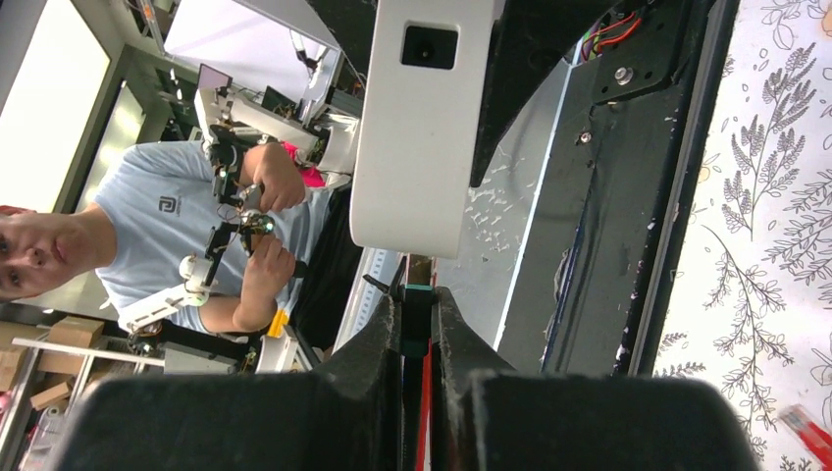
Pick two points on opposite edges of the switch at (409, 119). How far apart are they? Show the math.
Actual size ≈ 2.3 cm
Endpoints: (363, 113), (476, 129)
Apparent size = √((476 - 363)² + (129 - 113)²) = 114 px
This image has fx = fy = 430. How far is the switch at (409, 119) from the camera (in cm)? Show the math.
Distance = focal length · actual size / apparent size = 430 · 2.3 / 114 = 8.7 cm
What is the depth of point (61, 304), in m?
3.20
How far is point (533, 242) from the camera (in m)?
0.39
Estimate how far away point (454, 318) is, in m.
0.11
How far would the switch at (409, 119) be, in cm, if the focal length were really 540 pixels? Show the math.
Distance = focal length · actual size / apparent size = 540 · 2.3 / 114 = 10.9 cm
